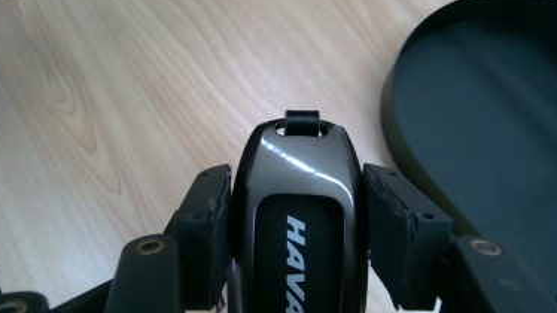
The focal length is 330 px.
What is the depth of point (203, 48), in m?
0.252
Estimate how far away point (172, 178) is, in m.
0.229
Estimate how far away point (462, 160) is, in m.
0.218
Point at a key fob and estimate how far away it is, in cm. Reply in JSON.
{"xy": [297, 282], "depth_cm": 8.4}
